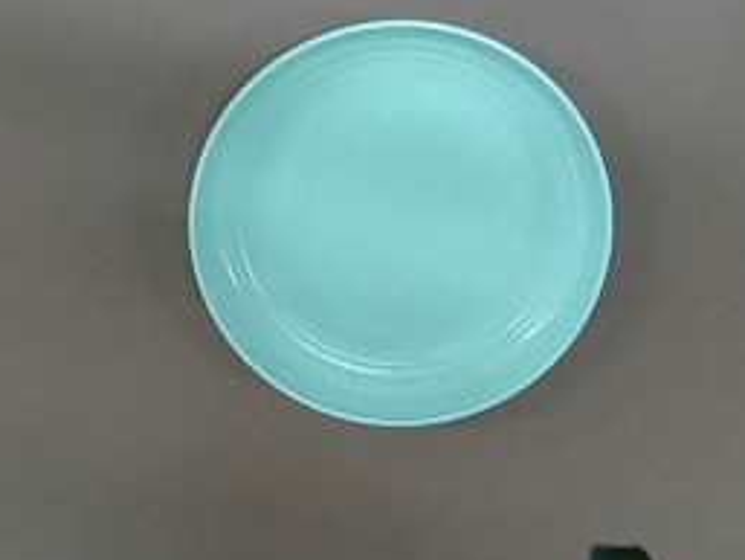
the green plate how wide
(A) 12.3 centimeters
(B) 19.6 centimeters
B
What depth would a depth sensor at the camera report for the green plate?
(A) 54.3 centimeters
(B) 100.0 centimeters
A
